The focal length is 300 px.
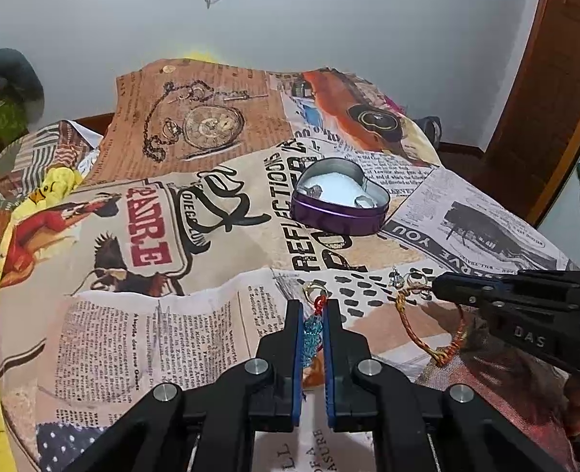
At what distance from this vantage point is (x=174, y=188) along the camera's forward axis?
0.317m

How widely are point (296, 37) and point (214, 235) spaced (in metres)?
1.362

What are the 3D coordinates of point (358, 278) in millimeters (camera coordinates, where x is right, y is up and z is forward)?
(56, -35, 237)

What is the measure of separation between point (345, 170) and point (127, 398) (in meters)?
0.314

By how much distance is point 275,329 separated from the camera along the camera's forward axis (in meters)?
0.187

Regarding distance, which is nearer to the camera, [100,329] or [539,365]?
[539,365]

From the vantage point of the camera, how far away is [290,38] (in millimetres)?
1225

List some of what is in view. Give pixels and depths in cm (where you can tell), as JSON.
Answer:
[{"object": "tin", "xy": [338, 208], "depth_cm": 27.4}, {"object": "wooden door", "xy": [570, 68]}, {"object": "printed bedspread", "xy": [145, 310], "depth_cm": 20.0}]

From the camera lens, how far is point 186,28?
1.074 meters

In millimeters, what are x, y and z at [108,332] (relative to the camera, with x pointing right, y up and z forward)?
(-133, -69, 177)

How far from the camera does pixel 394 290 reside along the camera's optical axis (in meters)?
0.239

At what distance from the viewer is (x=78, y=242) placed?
0.240 m

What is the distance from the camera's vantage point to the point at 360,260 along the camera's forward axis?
26.6cm

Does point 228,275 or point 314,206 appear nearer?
point 228,275

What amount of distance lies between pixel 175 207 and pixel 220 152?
26.1 cm

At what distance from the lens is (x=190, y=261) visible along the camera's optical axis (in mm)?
261

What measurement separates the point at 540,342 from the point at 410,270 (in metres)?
0.159

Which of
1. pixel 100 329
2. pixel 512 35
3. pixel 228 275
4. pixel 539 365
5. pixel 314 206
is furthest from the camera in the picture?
pixel 512 35
